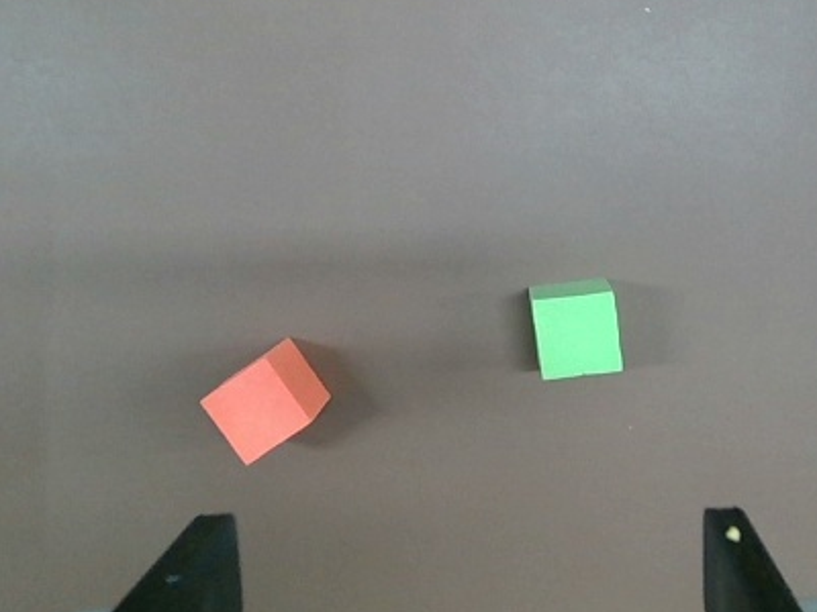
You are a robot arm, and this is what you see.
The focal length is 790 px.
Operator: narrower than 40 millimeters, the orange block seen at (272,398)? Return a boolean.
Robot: False
